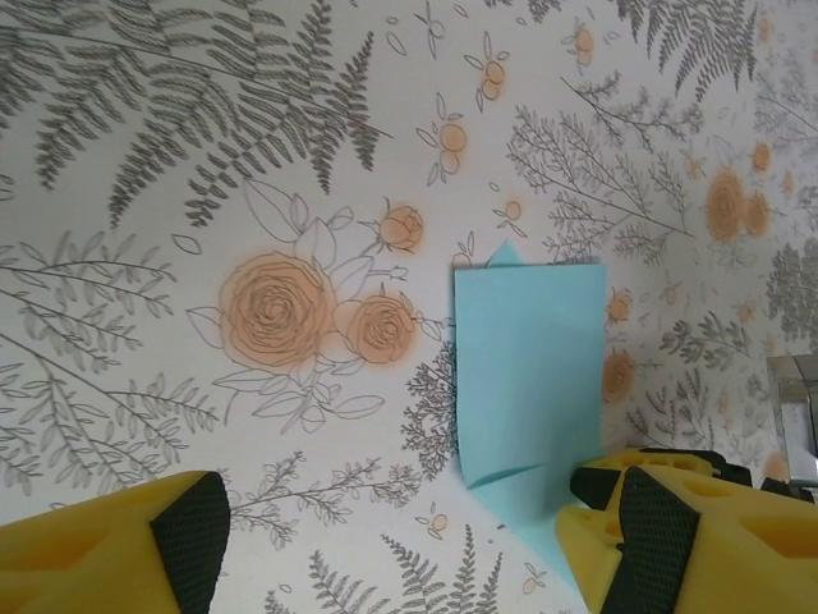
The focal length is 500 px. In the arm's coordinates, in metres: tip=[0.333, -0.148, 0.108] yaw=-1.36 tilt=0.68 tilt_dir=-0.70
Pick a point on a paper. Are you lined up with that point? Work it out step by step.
Paper: pixel (529, 320)
Spot straight below the gripper: (276, 395)
Gap right in the picture ≈ 0.119 m
Gap up in the picture ≈ 0.020 m
Picture right, in the arm's axes = (cos(yaw), sin(yaw)) = (cos(-1.36), sin(-1.36)) = (0.209, -0.978)
Picture up, in the arm's axes = (-sin(yaw), cos(yaw)) = (0.978, 0.209)
Move = gap right × picture right + gap up × picture up = 0.119 × (0.209, -0.978) + 0.020 × (0.978, 0.209) = (0.044, -0.112) m
Target = tip + move = (0.333, -0.148) + (0.044, -0.112) = (0.377, -0.260) m
Distance to move = √(0.044² + (-0.112)²) = 0.120 m
Lined up (within 0.02 m)? 0.120 ≥ 0.02, so no
